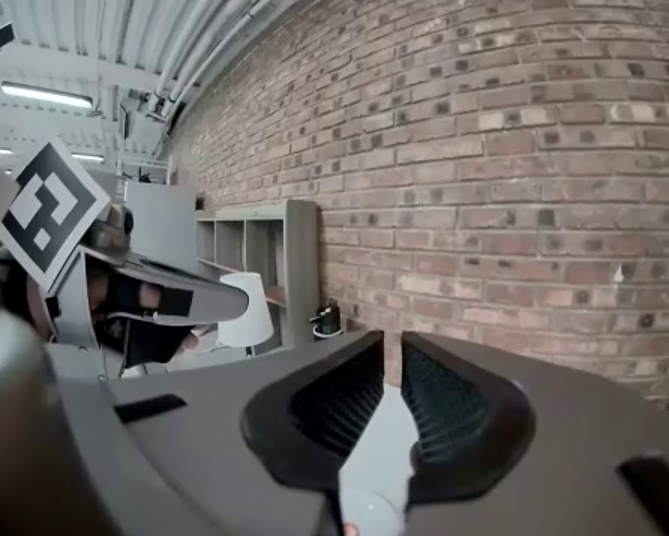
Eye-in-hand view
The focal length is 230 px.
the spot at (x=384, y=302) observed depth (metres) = 0.654
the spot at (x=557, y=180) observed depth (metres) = 0.303
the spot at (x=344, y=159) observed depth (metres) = 0.678
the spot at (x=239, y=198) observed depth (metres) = 1.196
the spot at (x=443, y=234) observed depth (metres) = 0.505
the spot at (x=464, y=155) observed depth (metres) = 0.430
